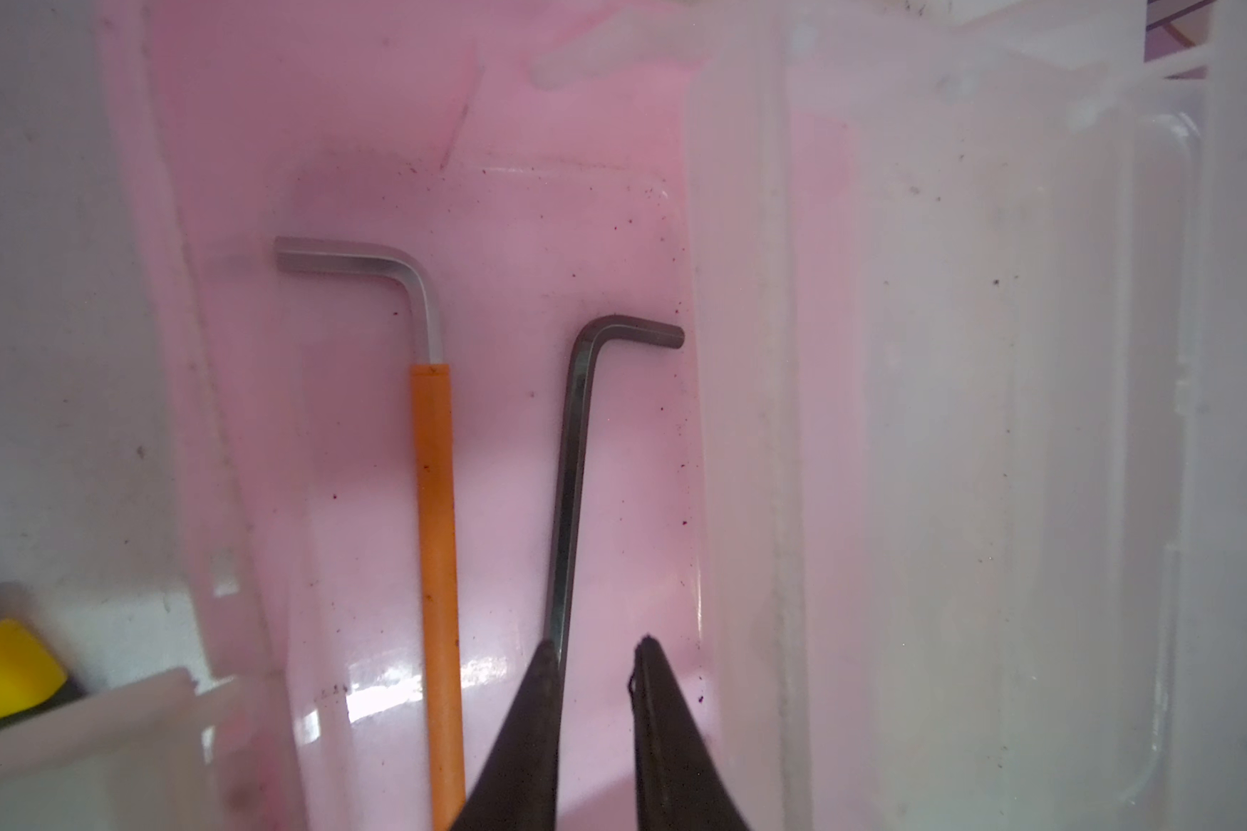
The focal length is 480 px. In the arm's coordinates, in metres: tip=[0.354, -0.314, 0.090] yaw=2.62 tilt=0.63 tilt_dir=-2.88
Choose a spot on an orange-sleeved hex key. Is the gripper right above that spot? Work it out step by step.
Orange-sleeved hex key: pixel (435, 534)
Where the gripper would land: (484, 557)
Error right in the picture ≈ -0.017 m
Error up in the picture ≈ 0.011 m
Picture right, in the arm's axes = (cos(yaw), sin(yaw)) = (cos(2.62), sin(2.62)) = (-0.867, 0.498)
Picture up, in the arm's axes = (-sin(yaw), cos(yaw)) = (-0.498, -0.867)
Move = error right × picture right + error up × picture up = -0.017 × (-0.867, 0.498) + 0.011 × (-0.498, -0.867) = (0.009, -0.018) m
Goal = tip + move = (0.354, -0.314) + (0.009, -0.018) = (0.363, -0.332) m
Length of the move = √(0.009² + (-0.018)²) = 0.02012 m
Lined up (within 0.02 m)? 0.02012 ≥ 0.02, so no
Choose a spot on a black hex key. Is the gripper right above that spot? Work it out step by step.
Black hex key: pixel (573, 455)
Where the gripper would land: (484, 557)
Error right in the picture ≈ 0.031 m
Error up in the picture ≈ 0.030 m
Picture right, in the arm's axes = (cos(yaw), sin(yaw)) = (cos(2.62), sin(2.62)) = (-0.867, 0.498)
Picture up, in the arm's axes = (-sin(yaw), cos(yaw)) = (-0.498, -0.867)
Move = error right × picture right + error up × picture up = 0.031 × (-0.867, 0.498) + 0.030 × (-0.498, -0.867) = (-0.042, -0.011) m
Goal = tip + move = (0.354, -0.314) + (-0.042, -0.011) = (0.312, -0.325) m
Length of the move = √((-0.042)² + (-0.011)²) = 0.043 m
Lined up (within 0.02 m)? 0.043 ≥ 0.02, so no
